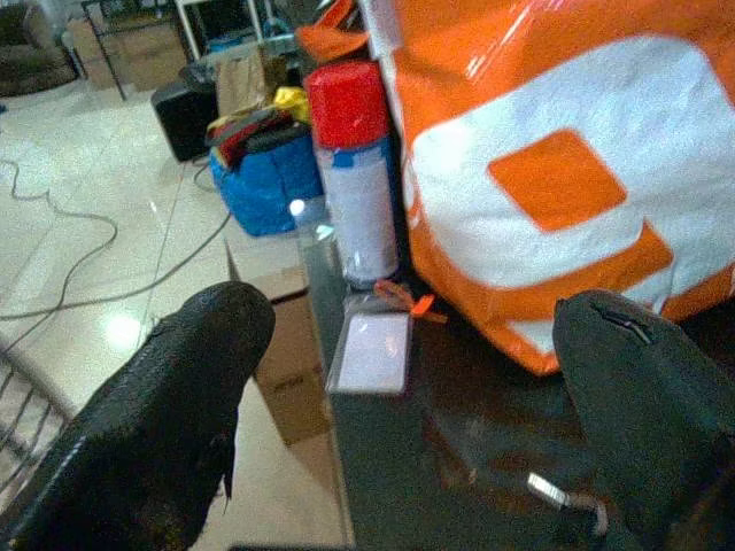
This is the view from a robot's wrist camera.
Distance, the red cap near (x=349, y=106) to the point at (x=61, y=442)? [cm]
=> 32.9
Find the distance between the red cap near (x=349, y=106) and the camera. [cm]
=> 34.9
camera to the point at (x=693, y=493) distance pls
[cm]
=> 6.1
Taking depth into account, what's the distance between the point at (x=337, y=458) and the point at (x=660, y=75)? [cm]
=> 31.3
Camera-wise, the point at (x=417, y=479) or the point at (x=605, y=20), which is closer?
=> point at (x=605, y=20)
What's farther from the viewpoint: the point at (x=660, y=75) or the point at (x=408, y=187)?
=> point at (x=408, y=187)
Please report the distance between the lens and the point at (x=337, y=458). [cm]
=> 34.1
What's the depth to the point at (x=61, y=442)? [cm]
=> 5.7
